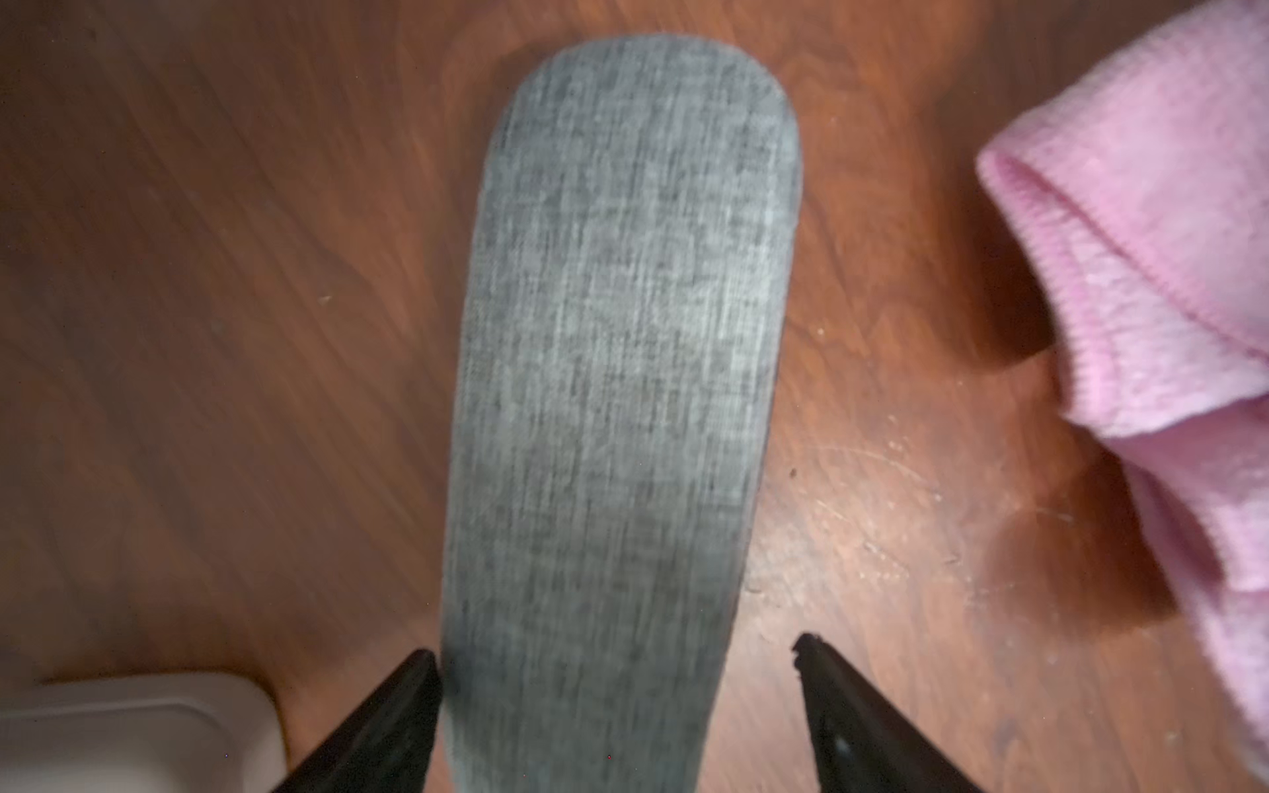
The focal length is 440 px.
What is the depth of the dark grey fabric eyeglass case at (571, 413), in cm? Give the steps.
True span ≈ 5.6 cm
Edges: (456, 398), (765, 440)
Span in the image = sqrt((765 - 456)^2 + (440 - 398)^2) = 312 px
Distance = focal length * true span / span in the image = 440 * 5.6 / 312 = 7.9 cm
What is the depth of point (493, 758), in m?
0.08
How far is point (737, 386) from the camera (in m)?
0.07
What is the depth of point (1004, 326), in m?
0.12
